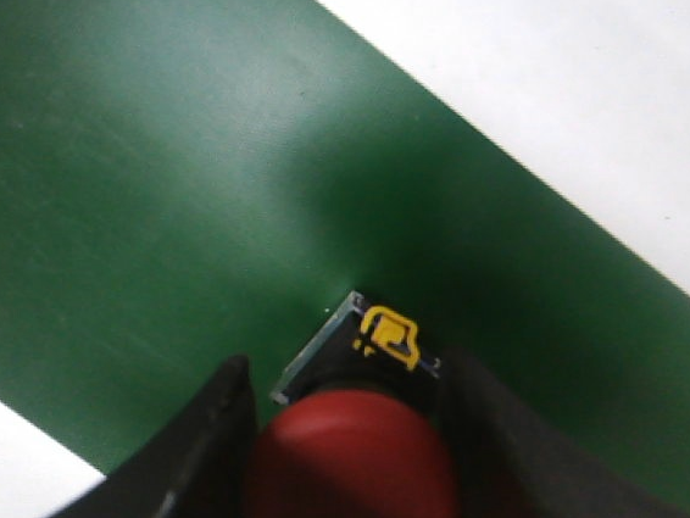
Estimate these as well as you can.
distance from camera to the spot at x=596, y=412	17 cm
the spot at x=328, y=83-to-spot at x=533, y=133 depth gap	6 cm
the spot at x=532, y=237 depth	17 cm
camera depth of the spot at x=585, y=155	23 cm
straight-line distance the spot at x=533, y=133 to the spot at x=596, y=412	10 cm
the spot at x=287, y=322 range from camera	17 cm
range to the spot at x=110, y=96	16 cm
